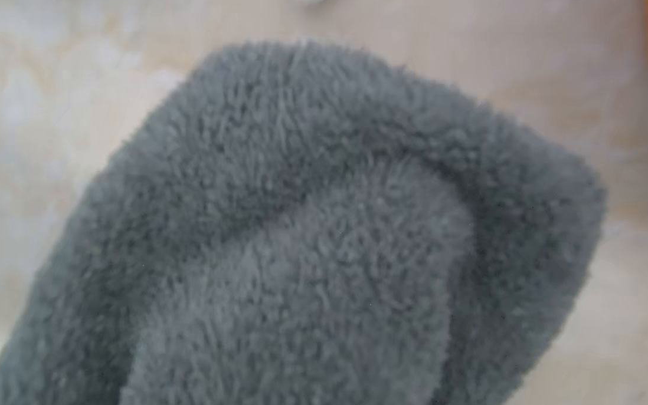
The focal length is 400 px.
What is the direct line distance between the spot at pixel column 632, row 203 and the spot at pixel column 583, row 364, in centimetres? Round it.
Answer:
About 5 cm apart.
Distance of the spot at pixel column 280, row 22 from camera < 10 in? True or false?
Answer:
true
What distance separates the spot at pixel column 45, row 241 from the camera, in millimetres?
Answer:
I'd estimate 189 mm.
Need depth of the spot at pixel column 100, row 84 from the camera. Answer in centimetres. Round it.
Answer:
Somewhere near 17 cm.
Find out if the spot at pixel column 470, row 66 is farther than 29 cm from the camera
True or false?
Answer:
false
